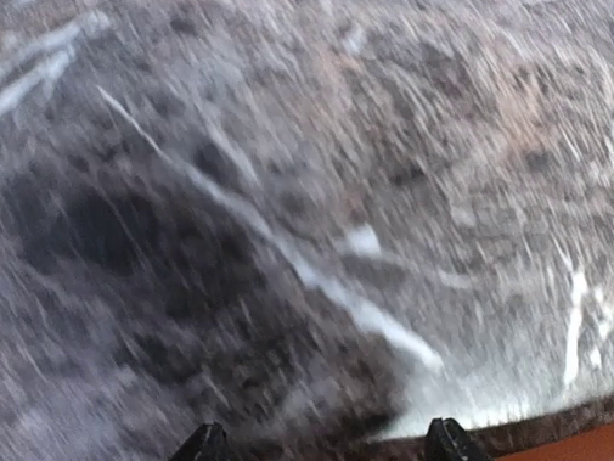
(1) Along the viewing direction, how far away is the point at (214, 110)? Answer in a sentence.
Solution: Judging by eye, the point at (214, 110) is 3.9 in from the camera.
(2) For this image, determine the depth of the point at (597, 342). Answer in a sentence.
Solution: Measured from the camera, the point at (597, 342) is 4.7 in away.
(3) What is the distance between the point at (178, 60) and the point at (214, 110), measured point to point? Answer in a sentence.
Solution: The 3D distance between the point at (178, 60) and the point at (214, 110) comes to 0.7 in.
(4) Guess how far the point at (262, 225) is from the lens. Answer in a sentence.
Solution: The camera is separated from the point at (262, 225) by 4.0 in.
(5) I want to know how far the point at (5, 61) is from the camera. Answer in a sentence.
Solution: Seen from the camera, the point at (5, 61) lies at a depth of 3.5 in.
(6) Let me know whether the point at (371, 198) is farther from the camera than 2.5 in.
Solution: Yes.
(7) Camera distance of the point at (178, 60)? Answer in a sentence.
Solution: In this image, the depth of the point at (178, 60) is roughly 3.8 in.
